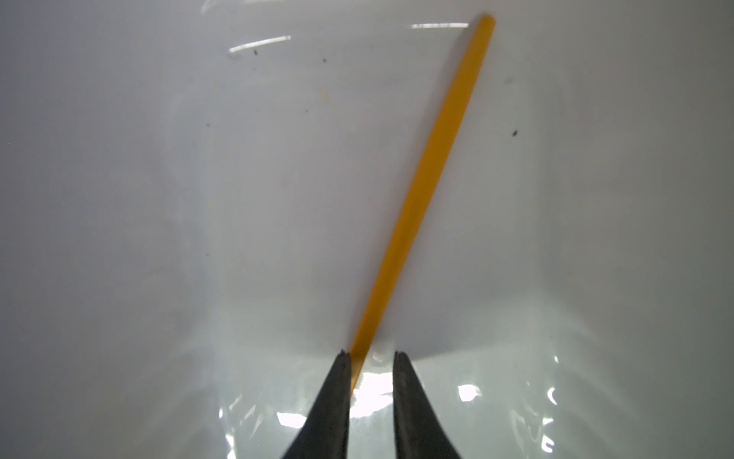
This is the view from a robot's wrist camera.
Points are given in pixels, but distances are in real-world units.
The point at x=103, y=38 lies at a distance from the point at x=220, y=34 of about 3.7 cm.
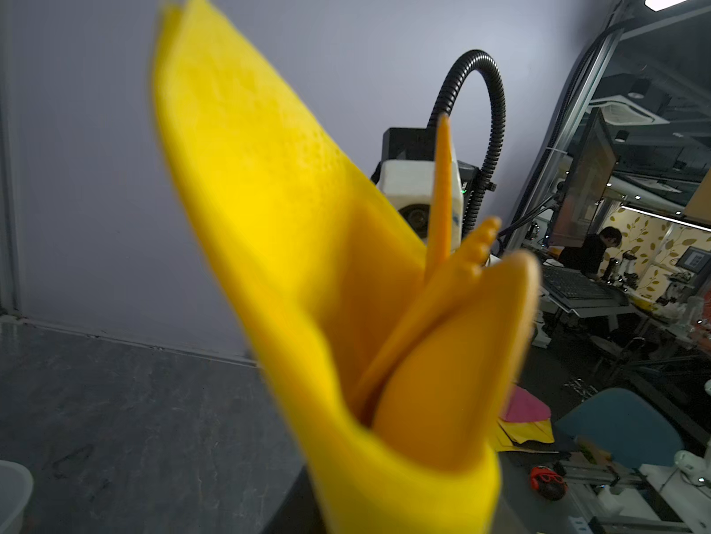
The point at x=207, y=356 lies at a distance from the point at x=57, y=375 of about 22.6 cm.
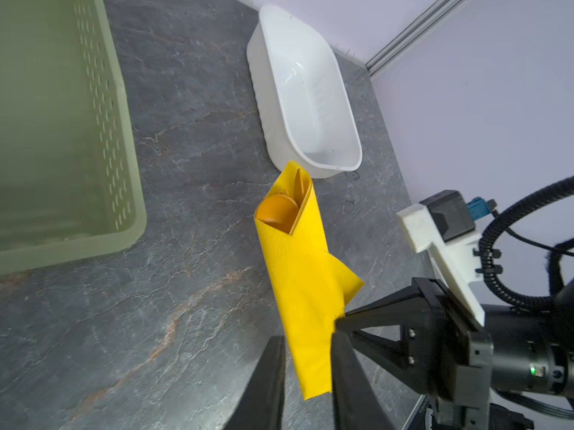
The point at x=306, y=405 lies at a distance from the point at x=562, y=366 of about 24.3 cm.
